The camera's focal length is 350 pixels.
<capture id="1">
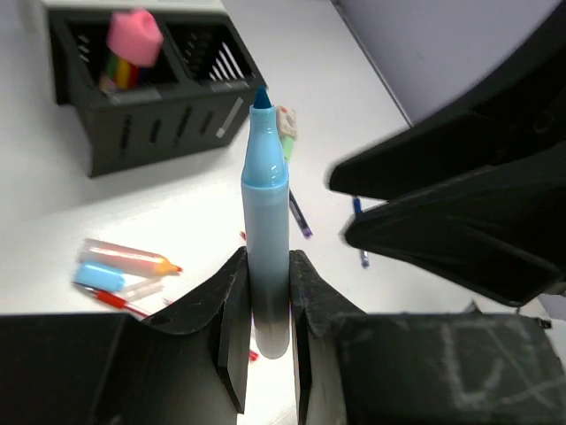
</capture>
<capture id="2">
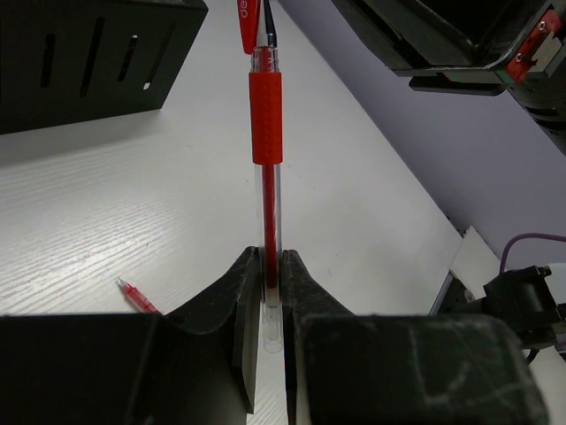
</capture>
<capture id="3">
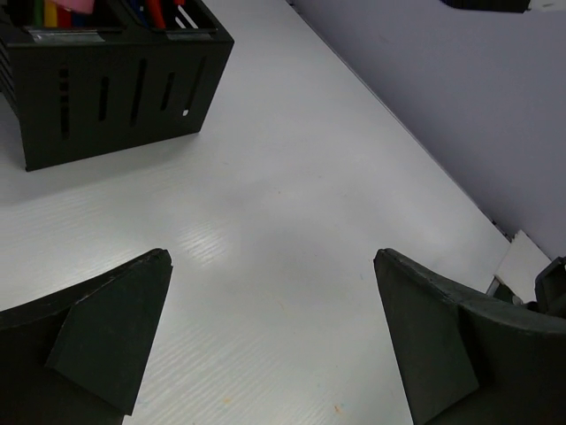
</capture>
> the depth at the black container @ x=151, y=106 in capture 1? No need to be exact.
Approx. 32 cm.
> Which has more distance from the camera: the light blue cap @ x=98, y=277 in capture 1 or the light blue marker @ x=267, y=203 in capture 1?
The light blue cap.
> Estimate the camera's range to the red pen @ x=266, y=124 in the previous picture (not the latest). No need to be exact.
Approx. 11 cm.
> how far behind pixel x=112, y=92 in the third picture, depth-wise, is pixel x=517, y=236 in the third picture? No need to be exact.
Approx. 36 cm.
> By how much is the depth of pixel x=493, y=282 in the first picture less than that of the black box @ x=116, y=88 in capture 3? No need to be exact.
15 cm.
